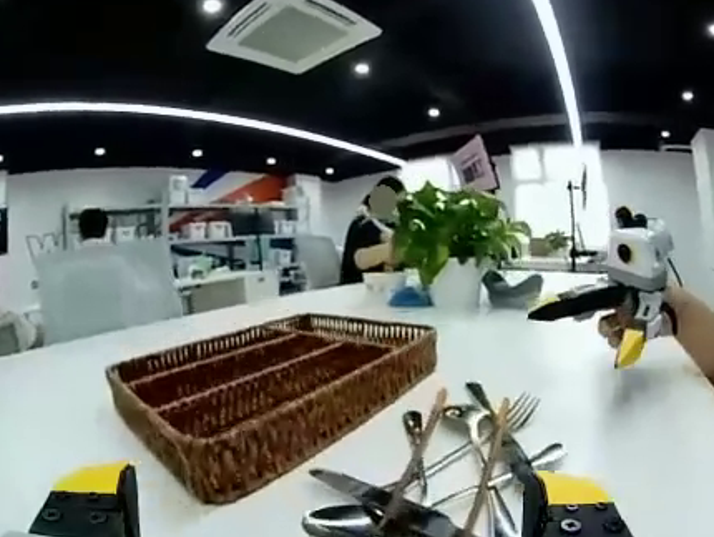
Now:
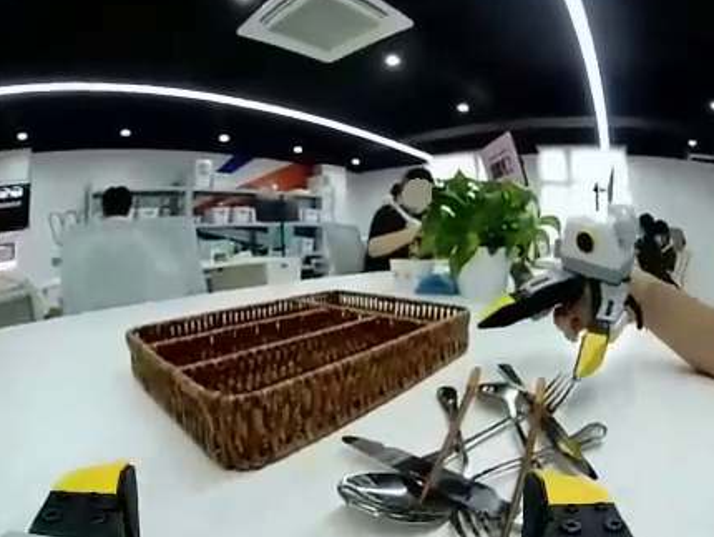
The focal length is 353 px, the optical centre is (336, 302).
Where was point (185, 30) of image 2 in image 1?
[155, 49]
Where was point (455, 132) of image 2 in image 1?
[428, 136]
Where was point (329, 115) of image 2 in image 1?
[301, 126]
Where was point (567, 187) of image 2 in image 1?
[541, 184]
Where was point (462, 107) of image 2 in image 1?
[433, 111]
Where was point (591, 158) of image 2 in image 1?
[565, 155]
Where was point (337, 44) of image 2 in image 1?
[306, 55]
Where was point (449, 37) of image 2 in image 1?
[414, 44]
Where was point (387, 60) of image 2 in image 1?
[356, 69]
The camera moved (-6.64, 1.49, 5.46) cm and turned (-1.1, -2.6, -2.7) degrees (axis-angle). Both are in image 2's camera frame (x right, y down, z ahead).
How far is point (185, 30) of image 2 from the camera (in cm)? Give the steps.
Match in image 1: (155, 49)
Lens distortion: too large to triangulate
Depth by eye ≈ 193.3 cm
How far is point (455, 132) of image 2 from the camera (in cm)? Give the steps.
Match in image 1: (428, 136)
Lens distortion: too large to triangulate
Depth by eye ≈ 410.1 cm
